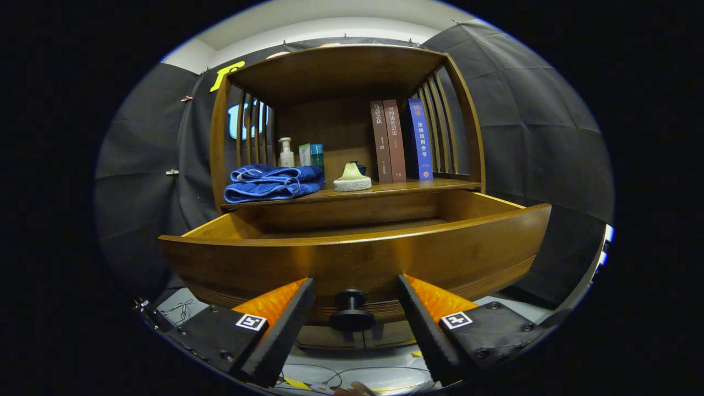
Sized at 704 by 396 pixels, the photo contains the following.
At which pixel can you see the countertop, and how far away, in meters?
[418,187], 0.304 meters

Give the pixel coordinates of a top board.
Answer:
[341, 68]

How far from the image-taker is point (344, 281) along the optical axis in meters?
0.139

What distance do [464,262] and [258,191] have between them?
332 millimetres

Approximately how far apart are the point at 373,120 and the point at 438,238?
1.401 ft

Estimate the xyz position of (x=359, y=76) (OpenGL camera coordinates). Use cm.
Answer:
(1.1, 43.8, -39.9)

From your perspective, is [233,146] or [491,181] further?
[233,146]

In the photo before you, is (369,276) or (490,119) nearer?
(369,276)

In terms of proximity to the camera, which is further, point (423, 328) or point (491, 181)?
point (491, 181)

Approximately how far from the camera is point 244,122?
38.8 cm

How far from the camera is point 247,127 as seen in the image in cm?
38.6

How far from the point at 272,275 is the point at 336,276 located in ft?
0.192

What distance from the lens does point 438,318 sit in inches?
2.76

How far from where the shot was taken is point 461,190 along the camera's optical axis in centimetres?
33.4

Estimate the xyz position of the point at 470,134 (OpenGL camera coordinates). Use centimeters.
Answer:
(23.3, 16.6, -28.4)

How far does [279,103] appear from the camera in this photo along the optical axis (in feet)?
1.702

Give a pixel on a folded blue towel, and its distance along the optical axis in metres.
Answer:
(273, 183), 0.296 metres

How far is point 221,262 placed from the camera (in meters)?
0.134

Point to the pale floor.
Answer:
(352, 373)

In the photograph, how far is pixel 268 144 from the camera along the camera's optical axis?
1.792 feet

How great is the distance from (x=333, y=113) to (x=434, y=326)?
2.300 feet

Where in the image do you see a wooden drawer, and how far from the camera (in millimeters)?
[352, 258], 134 millimeters
